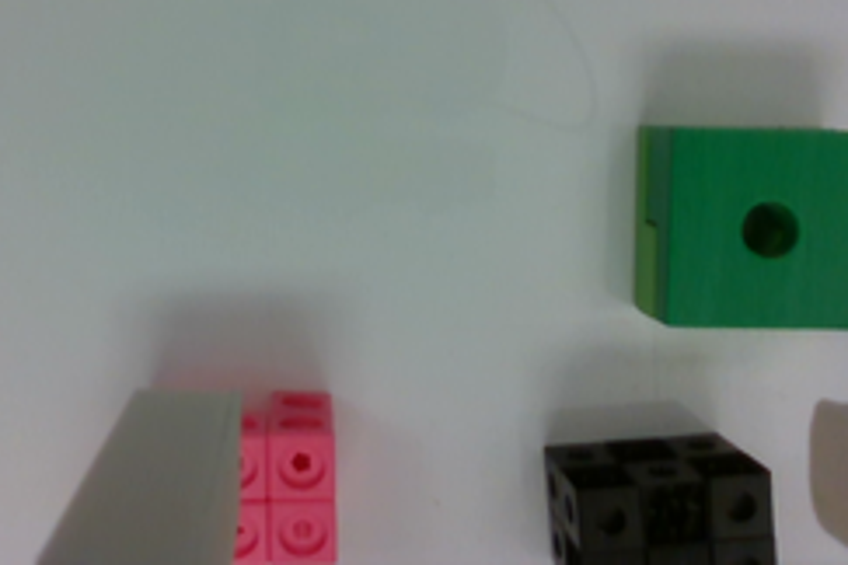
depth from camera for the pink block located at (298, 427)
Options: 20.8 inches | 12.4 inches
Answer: 12.4 inches
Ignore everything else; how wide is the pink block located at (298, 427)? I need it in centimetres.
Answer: 1.8 centimetres
